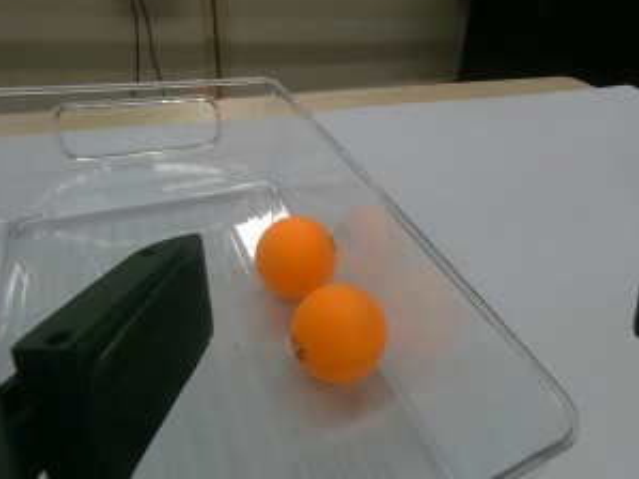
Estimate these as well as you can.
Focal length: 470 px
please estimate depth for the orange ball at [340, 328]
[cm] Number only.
18.2
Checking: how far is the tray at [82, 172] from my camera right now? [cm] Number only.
29.6
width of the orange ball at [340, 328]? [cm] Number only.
3.8
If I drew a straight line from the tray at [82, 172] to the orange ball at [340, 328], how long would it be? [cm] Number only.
22.1
